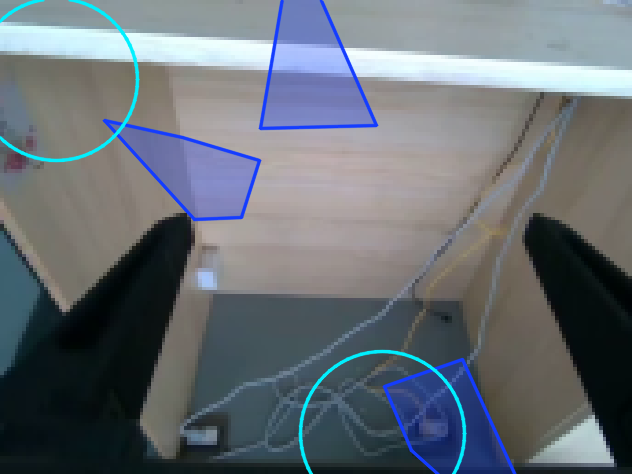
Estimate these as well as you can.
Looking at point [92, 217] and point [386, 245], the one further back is point [386, 245].
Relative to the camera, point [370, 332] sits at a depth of one hundred twenty-two centimetres.
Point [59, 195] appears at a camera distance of forty-nine centimetres.
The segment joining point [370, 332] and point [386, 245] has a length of twenty-six centimetres.
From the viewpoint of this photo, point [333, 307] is one hundred twenty-seven centimetres away.
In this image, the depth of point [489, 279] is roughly one hundred twelve centimetres.
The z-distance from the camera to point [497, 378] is one hundred five centimetres.
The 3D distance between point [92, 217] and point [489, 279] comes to ninety-one centimetres.
